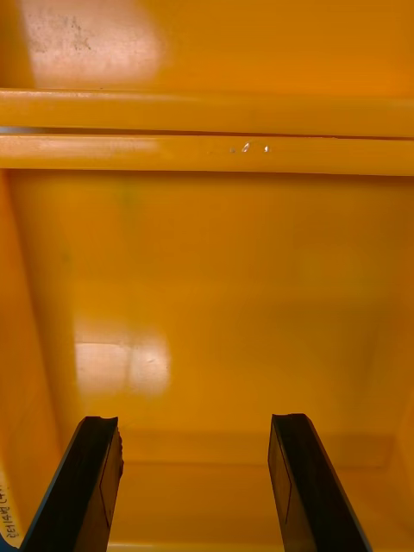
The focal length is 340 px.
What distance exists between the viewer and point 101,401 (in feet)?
0.932

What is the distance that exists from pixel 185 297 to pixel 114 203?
0.270 feet

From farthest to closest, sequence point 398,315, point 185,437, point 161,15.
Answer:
point 185,437
point 398,315
point 161,15

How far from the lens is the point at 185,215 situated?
223mm

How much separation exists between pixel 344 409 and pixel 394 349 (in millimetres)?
67

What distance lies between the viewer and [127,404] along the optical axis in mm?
285

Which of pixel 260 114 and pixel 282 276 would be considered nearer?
pixel 260 114

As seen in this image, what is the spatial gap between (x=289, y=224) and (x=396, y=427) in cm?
21.2

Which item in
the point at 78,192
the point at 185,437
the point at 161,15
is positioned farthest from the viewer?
the point at 185,437

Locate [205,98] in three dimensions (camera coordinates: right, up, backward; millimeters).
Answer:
(3, 71, -143)

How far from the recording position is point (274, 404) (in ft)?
0.929

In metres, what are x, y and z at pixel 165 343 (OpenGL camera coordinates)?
(-0.026, -0.059, -0.261)

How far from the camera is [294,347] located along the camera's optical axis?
0.857ft

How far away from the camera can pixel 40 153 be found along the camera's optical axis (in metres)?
0.153

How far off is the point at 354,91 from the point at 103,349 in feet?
0.803

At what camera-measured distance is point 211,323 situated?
0.833ft

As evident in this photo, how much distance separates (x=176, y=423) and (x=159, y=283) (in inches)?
5.23

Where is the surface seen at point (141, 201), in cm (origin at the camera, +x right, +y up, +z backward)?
(-3.7, 4.3, -22.0)

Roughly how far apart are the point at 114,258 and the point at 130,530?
217 millimetres

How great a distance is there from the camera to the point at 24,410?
0.248m

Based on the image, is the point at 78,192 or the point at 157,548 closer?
the point at 78,192

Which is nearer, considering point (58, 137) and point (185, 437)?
point (58, 137)

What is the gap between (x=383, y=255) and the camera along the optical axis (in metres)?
0.232
